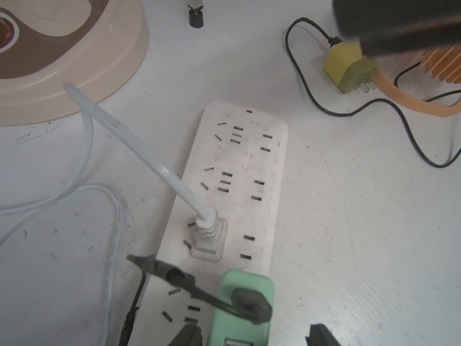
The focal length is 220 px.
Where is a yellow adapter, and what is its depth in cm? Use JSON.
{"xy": [348, 67], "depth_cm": 23.2}
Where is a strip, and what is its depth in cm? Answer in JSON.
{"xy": [237, 186], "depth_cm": 17.8}
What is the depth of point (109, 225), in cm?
17.1
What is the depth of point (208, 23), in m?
0.260
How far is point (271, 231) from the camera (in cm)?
17.1
